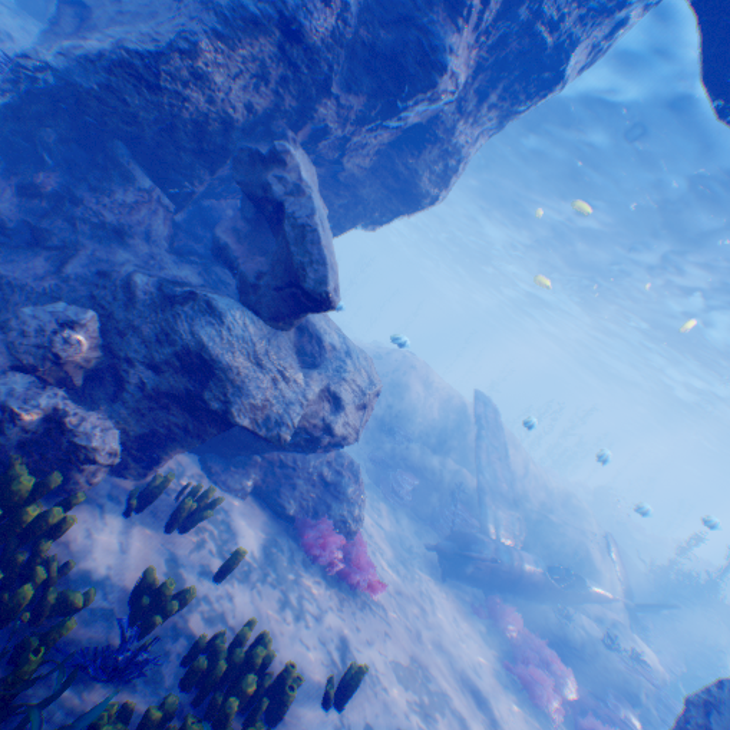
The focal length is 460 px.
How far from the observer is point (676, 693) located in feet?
51.6

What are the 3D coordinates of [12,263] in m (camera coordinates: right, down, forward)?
(-4.78, -1.37, 6.32)

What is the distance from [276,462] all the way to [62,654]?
14.5 feet

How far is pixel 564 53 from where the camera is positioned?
8.15 metres

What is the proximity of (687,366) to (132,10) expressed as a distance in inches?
1272

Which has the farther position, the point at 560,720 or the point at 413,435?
the point at 413,435

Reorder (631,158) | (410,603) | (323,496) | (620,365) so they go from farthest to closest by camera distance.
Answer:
(620,365) > (631,158) > (410,603) > (323,496)

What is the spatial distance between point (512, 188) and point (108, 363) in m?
21.5

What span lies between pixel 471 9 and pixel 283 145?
360 centimetres

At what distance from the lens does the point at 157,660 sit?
4.50m

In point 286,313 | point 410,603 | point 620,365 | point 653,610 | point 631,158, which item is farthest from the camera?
point 620,365

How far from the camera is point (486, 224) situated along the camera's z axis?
98.7ft

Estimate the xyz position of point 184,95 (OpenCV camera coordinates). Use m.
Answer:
(-2.43, -3.62, 6.29)

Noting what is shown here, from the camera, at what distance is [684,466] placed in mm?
70883

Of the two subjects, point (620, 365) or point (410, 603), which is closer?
point (410, 603)

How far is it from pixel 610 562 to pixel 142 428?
1726cm

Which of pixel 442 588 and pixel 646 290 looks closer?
pixel 442 588

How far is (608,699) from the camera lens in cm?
1122

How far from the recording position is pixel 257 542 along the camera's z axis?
24.2 feet

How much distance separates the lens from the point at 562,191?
19450 mm

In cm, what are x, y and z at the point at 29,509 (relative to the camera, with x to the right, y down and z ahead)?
(-307, 133, 422)

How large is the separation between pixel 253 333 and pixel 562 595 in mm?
13573

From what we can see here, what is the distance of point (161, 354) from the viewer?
590cm
